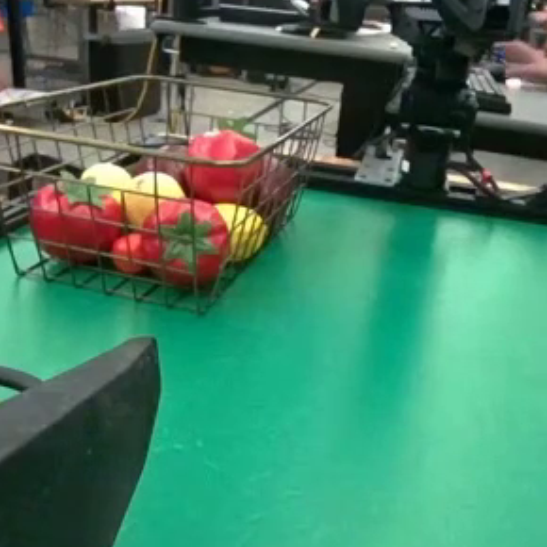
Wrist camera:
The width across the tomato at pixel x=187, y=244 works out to 2.6 in.
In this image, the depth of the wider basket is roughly 18.3 in.
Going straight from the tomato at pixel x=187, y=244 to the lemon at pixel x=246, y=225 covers 3.0 in.
